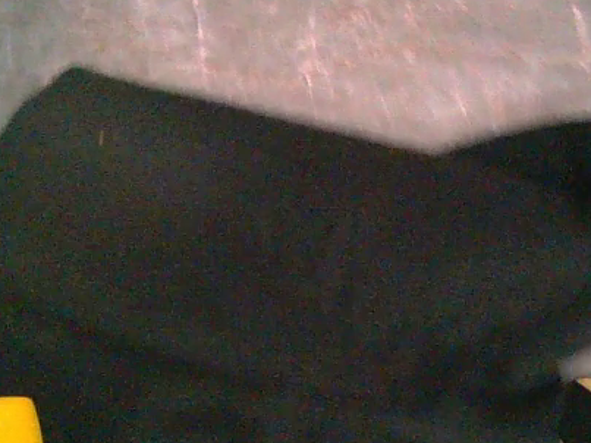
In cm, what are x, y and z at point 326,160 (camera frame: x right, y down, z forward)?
(1.1, -2.2, 20.3)

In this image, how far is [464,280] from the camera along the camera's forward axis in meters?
0.20

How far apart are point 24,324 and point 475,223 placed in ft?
0.53

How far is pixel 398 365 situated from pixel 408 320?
0.02m

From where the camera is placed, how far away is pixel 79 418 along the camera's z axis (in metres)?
0.20

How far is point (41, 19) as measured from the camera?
204 millimetres

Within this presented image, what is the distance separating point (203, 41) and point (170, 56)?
1.3cm

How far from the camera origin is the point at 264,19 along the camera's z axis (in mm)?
205

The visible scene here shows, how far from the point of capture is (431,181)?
0.668 ft

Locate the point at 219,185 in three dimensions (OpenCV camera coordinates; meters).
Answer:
(-0.027, -0.013, 0.202)

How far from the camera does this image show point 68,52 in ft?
0.67

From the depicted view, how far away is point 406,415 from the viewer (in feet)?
0.66

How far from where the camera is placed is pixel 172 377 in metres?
0.20

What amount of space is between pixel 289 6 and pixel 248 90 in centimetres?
3.4

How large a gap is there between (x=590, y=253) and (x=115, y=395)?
0.565ft

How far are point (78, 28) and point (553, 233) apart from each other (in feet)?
0.60

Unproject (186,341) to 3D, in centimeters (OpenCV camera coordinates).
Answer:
(-3.7, 4.1, 20.0)

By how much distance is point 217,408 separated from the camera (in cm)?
20.1
